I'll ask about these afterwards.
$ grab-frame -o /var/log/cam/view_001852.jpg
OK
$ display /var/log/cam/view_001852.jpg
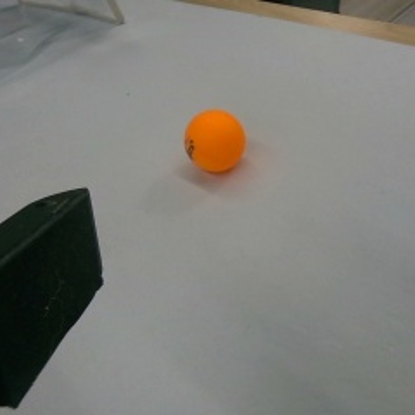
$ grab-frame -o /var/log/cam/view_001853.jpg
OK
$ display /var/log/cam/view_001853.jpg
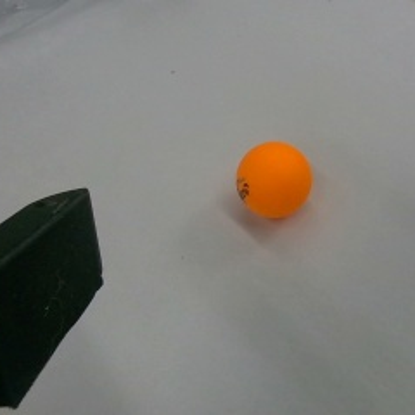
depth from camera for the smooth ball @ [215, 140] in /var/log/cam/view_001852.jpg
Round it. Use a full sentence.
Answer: The smooth ball @ [215, 140] in /var/log/cam/view_001852.jpg lies at roughly 9 inches from the camera.
